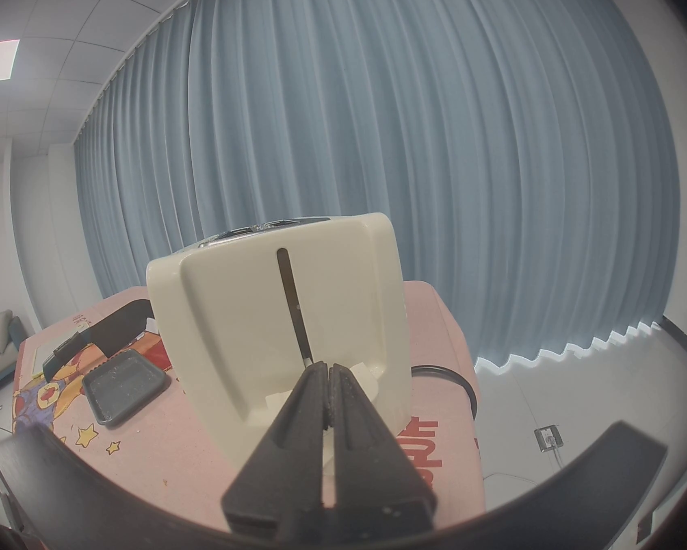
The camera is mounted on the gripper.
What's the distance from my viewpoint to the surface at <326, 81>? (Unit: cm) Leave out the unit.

70.4

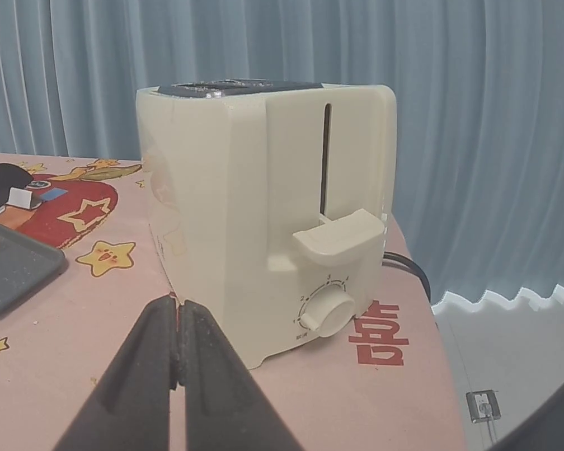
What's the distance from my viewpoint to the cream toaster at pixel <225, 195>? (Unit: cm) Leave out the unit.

12.4

